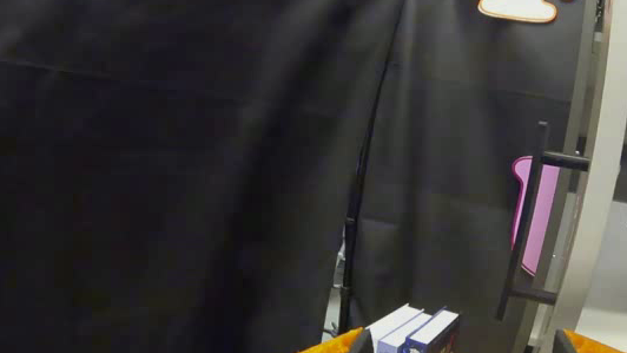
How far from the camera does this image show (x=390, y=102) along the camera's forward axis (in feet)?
2.24

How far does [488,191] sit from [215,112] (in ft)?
1.69

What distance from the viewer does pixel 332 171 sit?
2.143 feet

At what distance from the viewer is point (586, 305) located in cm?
44.6

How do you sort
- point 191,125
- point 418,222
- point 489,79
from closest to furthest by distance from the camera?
1. point 191,125
2. point 489,79
3. point 418,222

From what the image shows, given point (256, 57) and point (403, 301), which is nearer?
point (256, 57)

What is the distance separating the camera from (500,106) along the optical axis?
2.059 ft

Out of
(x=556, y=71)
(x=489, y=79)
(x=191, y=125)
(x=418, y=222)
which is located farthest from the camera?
(x=418, y=222)

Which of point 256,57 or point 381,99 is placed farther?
point 381,99

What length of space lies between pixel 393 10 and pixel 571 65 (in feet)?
1.16

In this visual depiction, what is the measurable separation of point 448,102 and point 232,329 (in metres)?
0.61

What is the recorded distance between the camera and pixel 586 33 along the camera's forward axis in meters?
0.31

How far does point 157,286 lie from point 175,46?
33.9 cm

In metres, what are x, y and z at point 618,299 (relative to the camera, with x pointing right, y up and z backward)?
(0.505, -0.260, -0.463)

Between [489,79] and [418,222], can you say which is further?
[418,222]

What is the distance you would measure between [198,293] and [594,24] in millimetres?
669

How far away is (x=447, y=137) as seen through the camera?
0.68 m

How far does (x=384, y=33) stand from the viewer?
2.089 feet

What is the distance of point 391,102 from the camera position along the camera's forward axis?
0.68m

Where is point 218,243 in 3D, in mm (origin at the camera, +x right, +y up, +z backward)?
(-147, -108, -543)

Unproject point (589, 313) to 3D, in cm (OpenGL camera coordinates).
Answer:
(38.4, -24.3, -40.9)

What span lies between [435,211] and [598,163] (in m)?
0.58

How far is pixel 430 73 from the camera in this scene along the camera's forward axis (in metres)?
0.68
